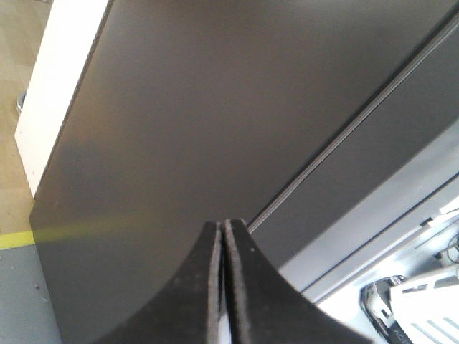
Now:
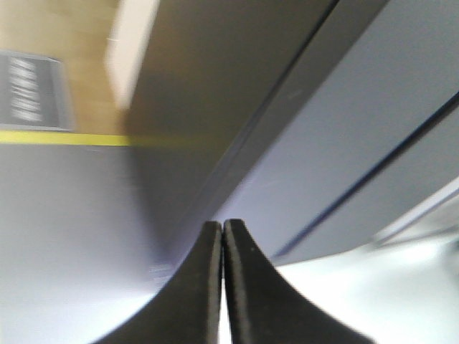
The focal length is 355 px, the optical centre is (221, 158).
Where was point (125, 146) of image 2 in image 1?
[27, 246]
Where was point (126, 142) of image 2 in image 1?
[29, 241]
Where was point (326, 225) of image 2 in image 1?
hidden
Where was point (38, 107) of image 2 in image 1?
out of view
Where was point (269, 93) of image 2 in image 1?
hidden
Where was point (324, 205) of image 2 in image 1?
hidden
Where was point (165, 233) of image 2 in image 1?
out of view
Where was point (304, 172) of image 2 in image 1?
hidden
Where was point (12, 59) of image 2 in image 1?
out of view
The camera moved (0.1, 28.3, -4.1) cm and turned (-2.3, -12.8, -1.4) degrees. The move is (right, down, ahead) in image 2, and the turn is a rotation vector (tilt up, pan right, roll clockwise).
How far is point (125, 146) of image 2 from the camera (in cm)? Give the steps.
Match in image 1: (27, 246)
Lens distortion: small
With the camera's turn undone = (27, 246) rotated by (2.3, 12.8, 1.4) degrees = (120, 221)
Parallax in y = 221 - 146 = 75 px
Pixels from centre = 221 - 158 = 63 px
Depth = (focal length * move down - pixels from centre * move ahead) / parallax = (355 * 28.3 - 63 * (-4.1)) / 75 = (10046.5 - (-258.3)) / 75 = 10304.8 / 75 = 137.4 cm
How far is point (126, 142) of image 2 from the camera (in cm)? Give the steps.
Match in image 1: (29, 241)
Lens distortion: small
With the camera's turn undone = (29, 241) rotated by (2.3, 12.8, 1.4) degrees = (121, 216)
Parallax in y = 216 - 142 = 74 px
Pixels from centre = 216 - 158 = 58 px
Depth = (focal length * move down - pixels from centre * move ahead) / parallax = (355 * 28.3 - 58 * (-4.1)) / 74 = (10046.5 - (-237.8)) / 74 = 10284.3 / 74 = 139.0 cm
